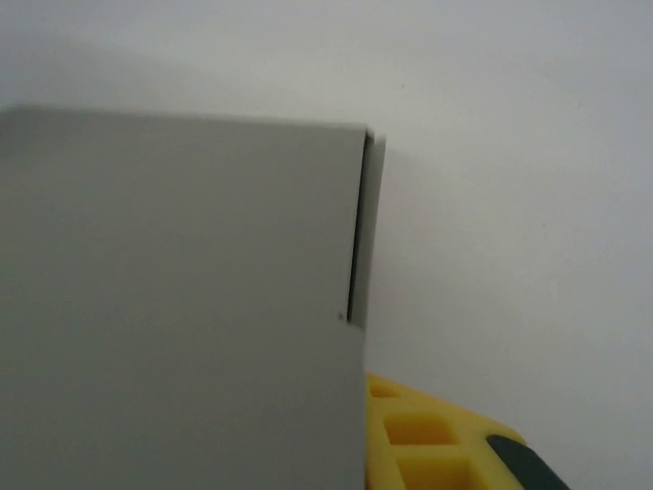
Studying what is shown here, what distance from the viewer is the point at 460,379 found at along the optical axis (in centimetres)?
15.0

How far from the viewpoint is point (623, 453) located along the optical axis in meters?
0.139

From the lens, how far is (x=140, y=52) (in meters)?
0.230

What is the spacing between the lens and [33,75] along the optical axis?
22.0 centimetres

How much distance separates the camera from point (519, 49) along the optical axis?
0.241m

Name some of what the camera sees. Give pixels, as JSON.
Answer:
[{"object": "grey panel", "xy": [173, 296]}]

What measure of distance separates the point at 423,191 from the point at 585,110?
0.111 m

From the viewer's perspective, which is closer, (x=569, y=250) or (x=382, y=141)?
(x=569, y=250)

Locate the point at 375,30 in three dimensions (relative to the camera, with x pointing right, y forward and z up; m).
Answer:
(0.029, 0.245, 0.133)

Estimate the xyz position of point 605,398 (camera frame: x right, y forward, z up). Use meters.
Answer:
(0.104, 0.148, -0.058)

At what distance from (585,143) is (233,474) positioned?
0.229 metres

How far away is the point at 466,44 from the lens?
24.2 cm

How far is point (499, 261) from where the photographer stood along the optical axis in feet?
0.569

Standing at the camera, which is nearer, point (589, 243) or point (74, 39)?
point (589, 243)

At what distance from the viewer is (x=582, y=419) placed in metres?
0.144

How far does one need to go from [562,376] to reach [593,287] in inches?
1.71

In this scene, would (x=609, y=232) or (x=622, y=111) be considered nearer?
(x=609, y=232)

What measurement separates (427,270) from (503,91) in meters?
0.124
